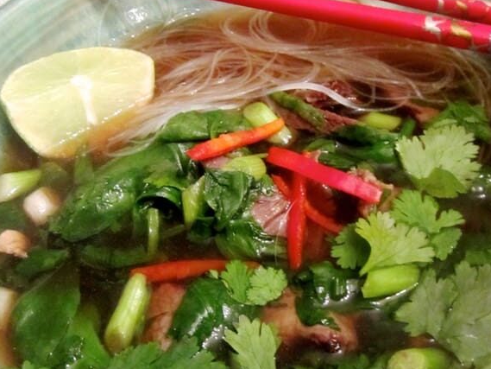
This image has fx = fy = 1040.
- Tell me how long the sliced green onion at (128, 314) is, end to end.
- 2.5 cm
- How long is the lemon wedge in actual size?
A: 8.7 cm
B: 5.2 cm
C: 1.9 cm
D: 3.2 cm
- B
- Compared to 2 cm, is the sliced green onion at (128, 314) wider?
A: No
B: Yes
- A
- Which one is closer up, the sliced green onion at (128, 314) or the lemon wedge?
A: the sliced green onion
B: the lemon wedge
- A
